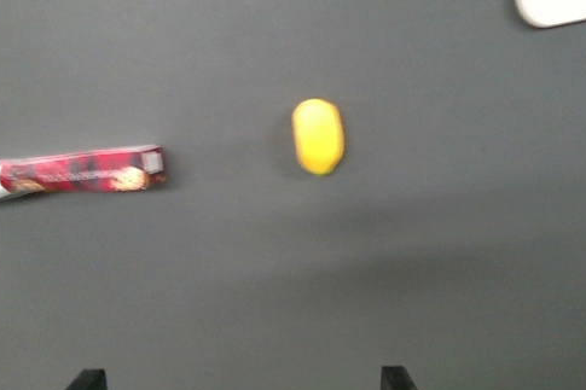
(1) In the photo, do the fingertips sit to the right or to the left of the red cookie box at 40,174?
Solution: right
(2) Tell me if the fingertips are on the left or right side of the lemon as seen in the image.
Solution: left
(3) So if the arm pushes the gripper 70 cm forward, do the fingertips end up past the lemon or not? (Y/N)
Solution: Y
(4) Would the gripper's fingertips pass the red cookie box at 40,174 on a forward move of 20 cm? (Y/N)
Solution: N
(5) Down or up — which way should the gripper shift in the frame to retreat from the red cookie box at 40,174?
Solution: down
